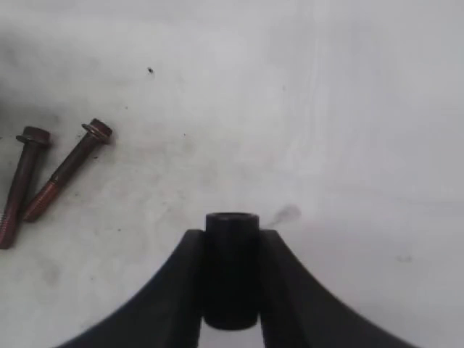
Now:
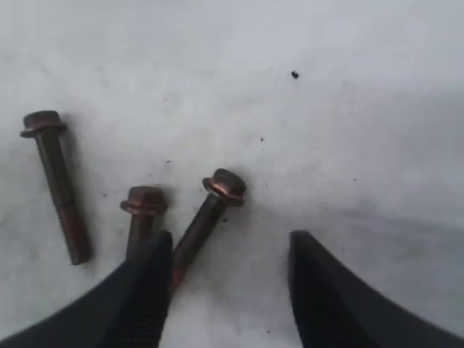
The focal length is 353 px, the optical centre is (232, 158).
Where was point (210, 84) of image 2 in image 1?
[93, 71]
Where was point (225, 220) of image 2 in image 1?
[96, 157]
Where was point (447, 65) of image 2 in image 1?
[236, 76]
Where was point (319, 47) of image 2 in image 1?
[167, 58]
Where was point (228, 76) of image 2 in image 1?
[106, 67]
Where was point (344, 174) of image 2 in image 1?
[178, 130]
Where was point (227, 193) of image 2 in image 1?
[98, 130]
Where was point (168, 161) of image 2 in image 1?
[56, 117]
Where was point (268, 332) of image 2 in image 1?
[120, 231]
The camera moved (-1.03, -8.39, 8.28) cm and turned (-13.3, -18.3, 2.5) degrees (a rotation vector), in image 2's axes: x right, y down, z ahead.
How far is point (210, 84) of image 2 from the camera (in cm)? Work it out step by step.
In image 1: (93, 71)
Lens distortion: small
Without the rotation = (93, 71) rotated by (13.3, 18.3, -2.5) degrees = (201, -9)
Disparity in y = -9 - 84 = -93 px
Pixels from centre = -9 - 158 = -167 px
Depth = (focal length · move down - pixels from centre · move ahead) / disparity = (353 · (-8.39) - (-167) · 8.28) / (-93) = (-2961.67 - (-1382.76)) / (-93) = -1578.91 / (-93) = 17.0 cm
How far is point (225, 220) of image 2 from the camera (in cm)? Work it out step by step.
In image 1: (96, 157)
Lens distortion: small
Without the rotation = (96, 157) rotated by (13.3, 18.3, -2.5) degrees = (212, 79)
Disparity in y = 79 - 220 = -141 px
Pixels from centre = 79 - 158 = -79 px
Depth = (focal length · move down - pixels from centre · move ahead) / disparity = (353 · (-8.39) - (-79) · 8.28) / (-141) = (-2961.67 - (-654.12)) / (-141) = -2307.55 / (-141) = 16.4 cm
